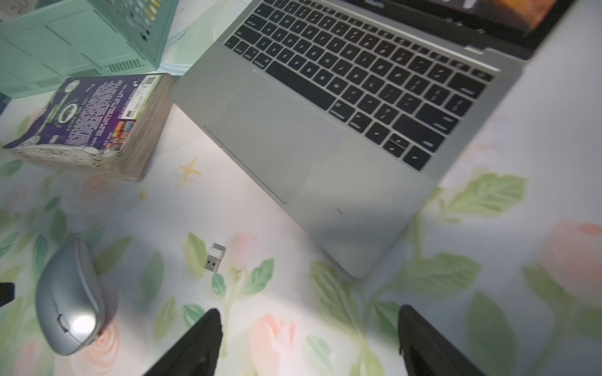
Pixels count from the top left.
Turning the picture a quarter turn counterclockwise, is the wireless mouse then above or below the silver-grey laptop?
below

After a horizontal mirror of the image, is the silver-grey laptop found to the left or right of the wireless mouse?
left

With a dark bar growing down from the image's top, would the silver-grey laptop stay uncovered longer than the wireless mouse?
no

